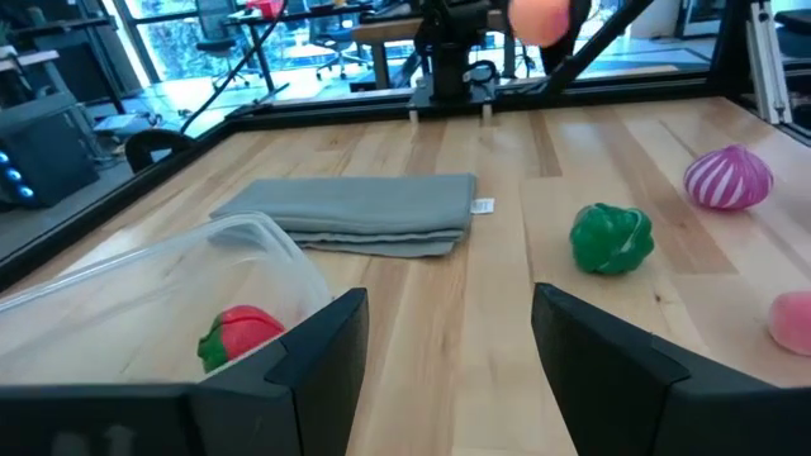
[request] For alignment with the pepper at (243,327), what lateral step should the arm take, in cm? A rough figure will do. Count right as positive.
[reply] -10
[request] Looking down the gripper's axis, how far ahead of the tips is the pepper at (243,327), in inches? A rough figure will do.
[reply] 4
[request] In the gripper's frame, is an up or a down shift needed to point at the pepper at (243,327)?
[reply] down
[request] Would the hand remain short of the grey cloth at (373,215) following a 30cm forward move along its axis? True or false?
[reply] false
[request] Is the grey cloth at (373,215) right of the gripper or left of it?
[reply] left
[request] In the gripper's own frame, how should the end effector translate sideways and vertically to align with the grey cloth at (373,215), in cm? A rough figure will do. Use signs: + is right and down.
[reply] [-4, 6]
